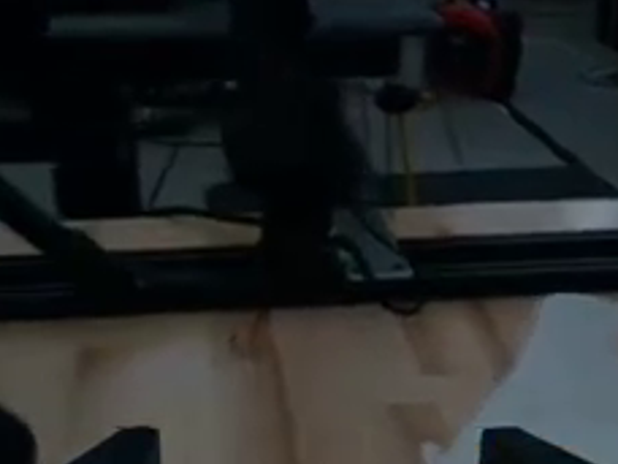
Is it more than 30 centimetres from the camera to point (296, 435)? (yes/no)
yes
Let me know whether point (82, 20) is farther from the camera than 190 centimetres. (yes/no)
no
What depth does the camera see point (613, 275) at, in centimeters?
about 69.4 centimetres
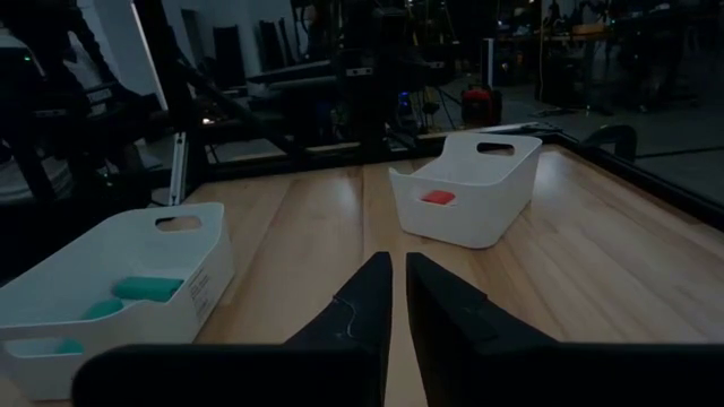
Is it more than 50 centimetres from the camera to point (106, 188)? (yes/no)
yes
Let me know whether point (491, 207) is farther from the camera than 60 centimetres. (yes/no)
no
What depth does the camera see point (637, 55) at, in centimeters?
about 399.6 centimetres
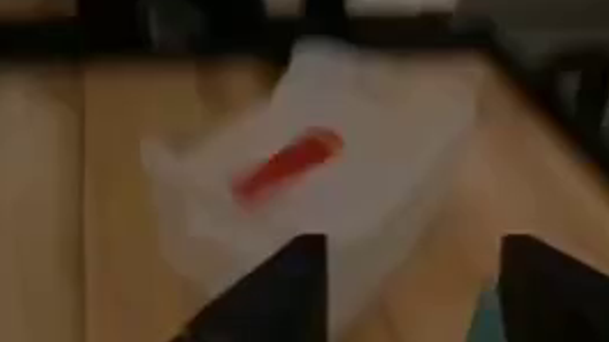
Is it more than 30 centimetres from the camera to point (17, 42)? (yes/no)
yes
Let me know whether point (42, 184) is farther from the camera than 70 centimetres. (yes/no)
no
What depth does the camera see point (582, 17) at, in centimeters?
about 320.4 centimetres
